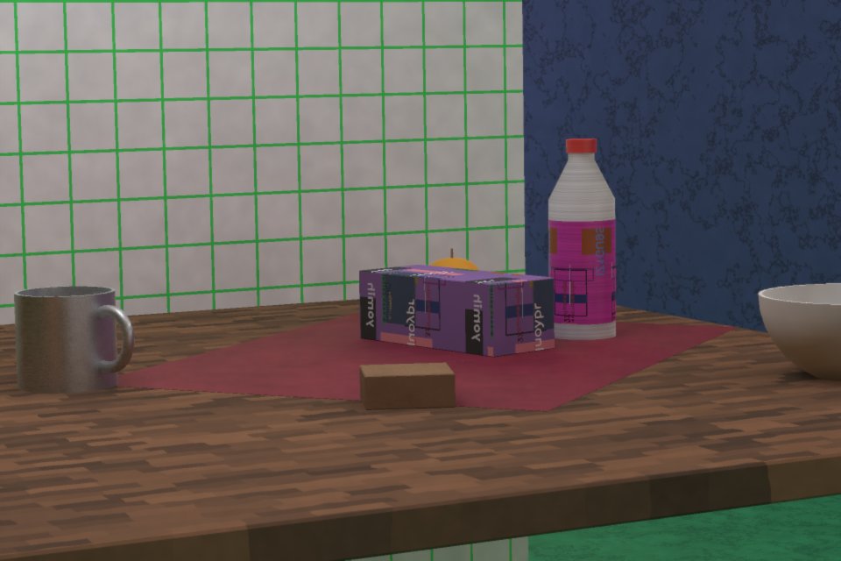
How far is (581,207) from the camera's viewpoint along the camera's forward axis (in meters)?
2.052

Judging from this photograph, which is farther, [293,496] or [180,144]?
[180,144]

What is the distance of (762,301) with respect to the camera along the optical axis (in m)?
1.795

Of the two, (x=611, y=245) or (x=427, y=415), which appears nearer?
(x=427, y=415)

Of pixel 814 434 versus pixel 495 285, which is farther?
pixel 495 285

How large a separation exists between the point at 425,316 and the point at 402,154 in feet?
1.573

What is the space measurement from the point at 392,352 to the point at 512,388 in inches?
9.97

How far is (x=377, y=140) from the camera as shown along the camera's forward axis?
2449 millimetres

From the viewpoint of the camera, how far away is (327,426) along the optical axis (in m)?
1.600

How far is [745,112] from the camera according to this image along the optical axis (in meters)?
6.086

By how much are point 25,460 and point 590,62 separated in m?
5.255

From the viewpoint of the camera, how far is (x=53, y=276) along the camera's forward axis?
7.500 feet

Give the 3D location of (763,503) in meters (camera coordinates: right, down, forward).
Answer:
(0.234, 0.152, 1.433)

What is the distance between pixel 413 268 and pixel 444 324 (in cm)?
11.9

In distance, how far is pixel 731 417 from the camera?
161.0 cm

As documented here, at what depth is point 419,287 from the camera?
2.027 meters

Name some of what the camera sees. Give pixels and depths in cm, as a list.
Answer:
- mug (69,339): 177.8 cm
- bottle (583,247): 205.6 cm

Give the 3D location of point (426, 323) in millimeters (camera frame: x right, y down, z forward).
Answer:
(5, 41, 2023)
